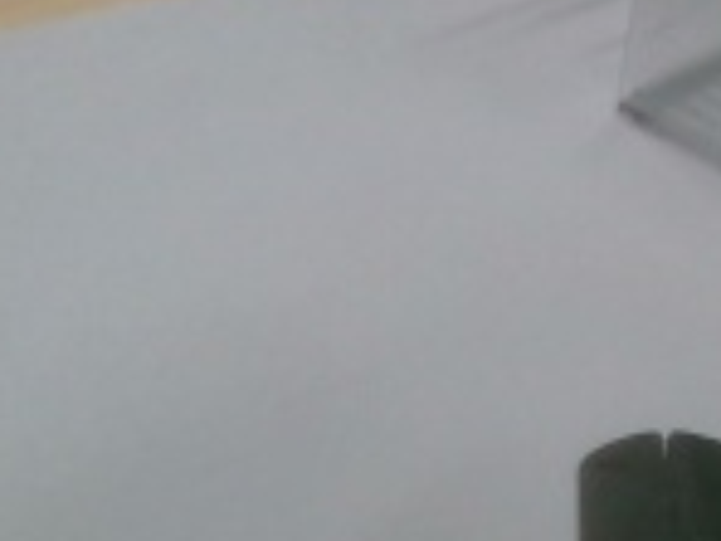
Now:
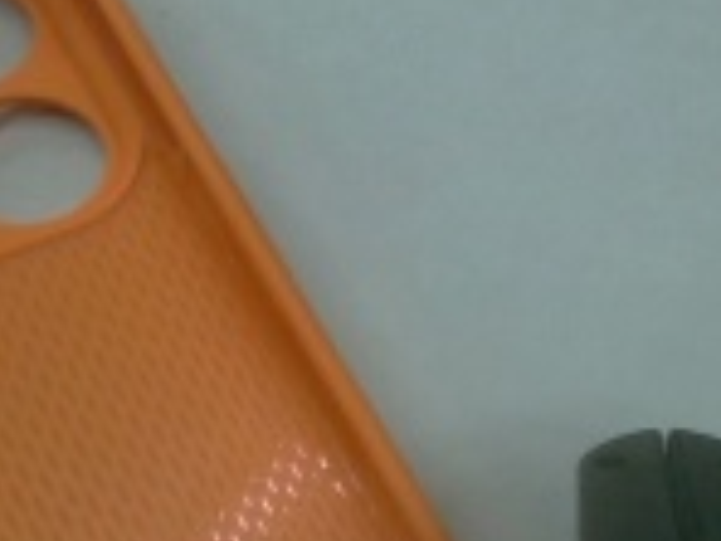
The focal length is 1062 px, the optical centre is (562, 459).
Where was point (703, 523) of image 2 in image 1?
on the gripper
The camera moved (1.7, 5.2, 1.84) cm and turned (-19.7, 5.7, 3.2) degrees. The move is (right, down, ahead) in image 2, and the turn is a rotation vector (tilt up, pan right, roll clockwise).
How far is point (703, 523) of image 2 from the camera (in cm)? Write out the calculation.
Same point in image 1: it moves with the camera, so can't triangulate
Depth by eye ≈ 7.8 cm
